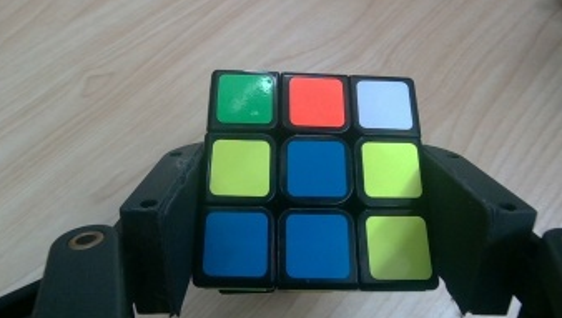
sensor-to-puzzle cube at pixel [315, 183] distance - 0.08 metres
more distant: the surface at [363, 203] or the surface at [34, 94] - the surface at [34, 94]
spatial distance the surface at [34, 94] to the puzzle cube at pixel [315, 183] - 0.19 metres
range to the surface at [147, 163] - 0.18 metres
estimated depth of the surface at [374, 308] - 0.16 metres
camera depth of the surface at [504, 198] - 0.07 metres
range the surface at [504, 198] to the surface at [147, 163] - 0.16 metres
true distance the surface at [35, 24] to the surface at [454, 62] - 0.26 metres
